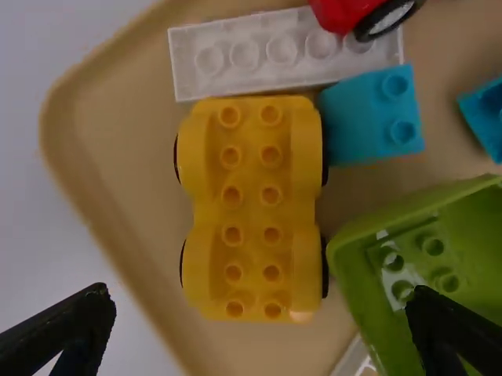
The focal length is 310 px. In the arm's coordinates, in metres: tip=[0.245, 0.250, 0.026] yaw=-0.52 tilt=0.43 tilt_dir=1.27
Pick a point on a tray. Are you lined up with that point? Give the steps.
Tray: pixel (118, 103)
Where the gripper would land: (267, 270)
Gap right in the picture: about -0.075 m
Gap up in the picture: about 0.077 m
Picture right, in the arm's axes = (cos(yaw), sin(yaw)) = (cos(-0.52), sin(-0.52)) = (0.868, -0.497)
Picture up, in the arm's axes = (-sin(yaw), cos(yaw)) = (0.497, 0.868)
Move = gap right * picture right + gap up * picture up = -0.075 * (0.868, -0.497) + 0.077 * (0.497, 0.868) = (-0.027, 0.104) m
Goal = tip + move = (0.245, 0.250) + (-0.027, 0.104) = (0.218, 0.354) m
Distance to move = sqrt((-0.027)^2 + 0.104^2) = 0.107 m
Lined up (within 0.02 m)? 0.107 >= 0.02, so no
